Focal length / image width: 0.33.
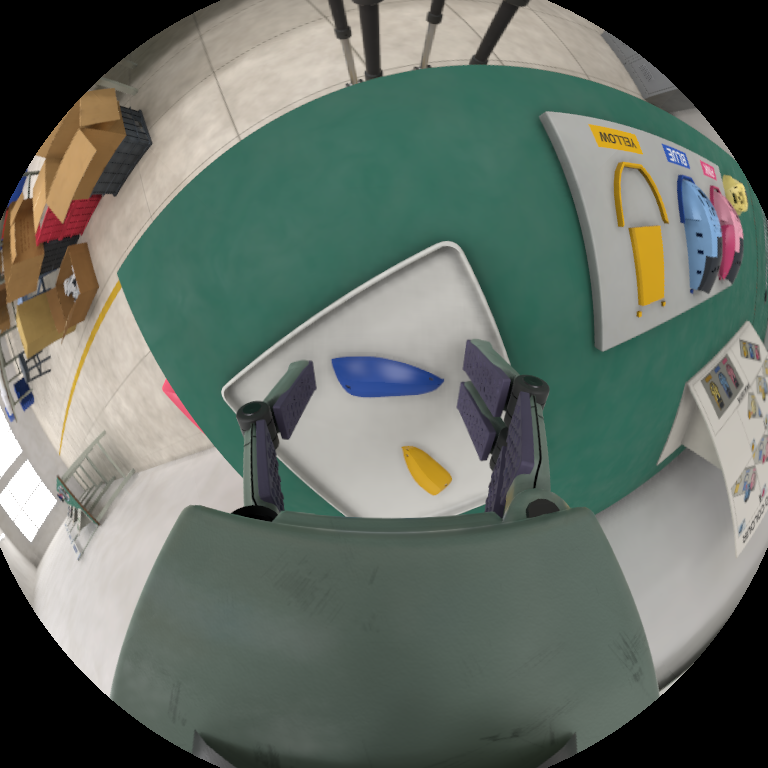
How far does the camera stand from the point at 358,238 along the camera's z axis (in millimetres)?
133

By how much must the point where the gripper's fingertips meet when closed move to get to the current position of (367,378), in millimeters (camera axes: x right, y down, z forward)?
(-13, -4, 36)

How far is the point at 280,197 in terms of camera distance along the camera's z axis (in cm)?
11.7

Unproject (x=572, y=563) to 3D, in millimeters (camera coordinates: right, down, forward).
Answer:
(30, 29, 25)

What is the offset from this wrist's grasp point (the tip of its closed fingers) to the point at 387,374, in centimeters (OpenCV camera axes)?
(0.0, -0.7, 3.5)

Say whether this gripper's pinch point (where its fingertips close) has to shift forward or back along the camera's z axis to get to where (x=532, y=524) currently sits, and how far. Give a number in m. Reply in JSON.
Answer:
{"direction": "back", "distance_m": 0.097}

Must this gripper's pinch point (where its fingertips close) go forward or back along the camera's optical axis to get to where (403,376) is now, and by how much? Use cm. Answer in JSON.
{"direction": "forward", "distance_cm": 3.6}

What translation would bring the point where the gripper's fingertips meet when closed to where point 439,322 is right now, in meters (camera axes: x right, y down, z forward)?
(0.033, -0.040, 0.023)

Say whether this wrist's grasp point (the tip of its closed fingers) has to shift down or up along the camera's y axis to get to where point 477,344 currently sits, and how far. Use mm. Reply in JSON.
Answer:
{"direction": "up", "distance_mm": 21}

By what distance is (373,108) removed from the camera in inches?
3.44

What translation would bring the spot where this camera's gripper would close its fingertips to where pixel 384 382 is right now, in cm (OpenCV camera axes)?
(-0.2, -0.2, 3.6)

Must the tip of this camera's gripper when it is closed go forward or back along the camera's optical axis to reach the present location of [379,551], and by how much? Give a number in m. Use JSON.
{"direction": "back", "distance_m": 0.099}

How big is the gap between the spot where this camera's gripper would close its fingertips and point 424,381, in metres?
0.046

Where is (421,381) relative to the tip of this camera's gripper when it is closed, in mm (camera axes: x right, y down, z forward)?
(23, -2, 38)

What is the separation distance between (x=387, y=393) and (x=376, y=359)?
0.026 meters

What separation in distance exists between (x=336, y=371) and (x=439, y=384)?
7.1 centimetres

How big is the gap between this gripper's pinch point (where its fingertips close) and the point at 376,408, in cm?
5.8

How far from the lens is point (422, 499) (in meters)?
0.239

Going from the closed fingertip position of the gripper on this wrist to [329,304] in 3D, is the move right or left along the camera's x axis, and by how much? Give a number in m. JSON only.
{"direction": "left", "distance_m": 0.037}

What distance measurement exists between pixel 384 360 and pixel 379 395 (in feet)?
0.087
